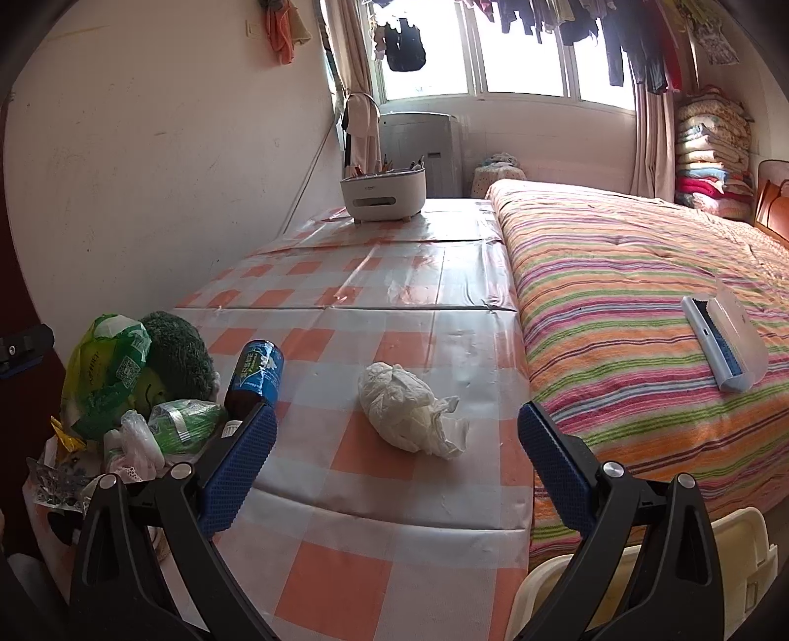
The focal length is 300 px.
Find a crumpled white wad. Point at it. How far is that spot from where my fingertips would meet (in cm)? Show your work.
Where the fingertips would meet: at (398, 407), depth ~ 12.9 cm
Crumpled white wad: at (404, 409), depth ~ 18.6 cm
Forward = object depth - fingertip depth = 18.6 - 12.9 = 5.7 cm
Right of the fingertips ~ 0.4 cm
Down from the fingertips ~ 1.7 cm
Straight-line distance = sqrt(forward**2 + right**2 + down**2) = sqrt(5.7**2 + 0.4**2 + 1.7**2) = 6.0 cm
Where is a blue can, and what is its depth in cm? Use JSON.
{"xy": [256, 375], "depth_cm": 22.0}
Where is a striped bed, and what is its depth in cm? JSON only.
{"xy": [641, 296], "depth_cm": 30.0}
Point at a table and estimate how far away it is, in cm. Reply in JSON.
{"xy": [375, 567], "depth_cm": 12.6}
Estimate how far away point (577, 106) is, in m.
1.65
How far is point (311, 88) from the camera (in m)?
1.05
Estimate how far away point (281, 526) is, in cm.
14.9
